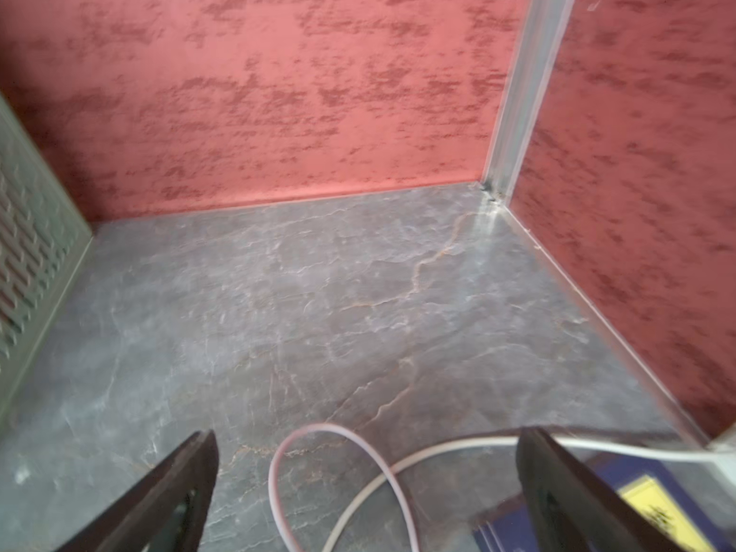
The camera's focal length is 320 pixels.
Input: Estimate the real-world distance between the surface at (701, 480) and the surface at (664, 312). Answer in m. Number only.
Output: 0.148
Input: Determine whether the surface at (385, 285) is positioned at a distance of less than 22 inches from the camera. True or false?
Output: True
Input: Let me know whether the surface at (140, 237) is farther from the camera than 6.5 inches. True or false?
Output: True
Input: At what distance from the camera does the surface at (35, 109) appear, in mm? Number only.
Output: 334
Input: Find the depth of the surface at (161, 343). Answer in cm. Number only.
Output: 28.5
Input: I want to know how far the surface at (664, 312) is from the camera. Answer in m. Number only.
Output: 0.306
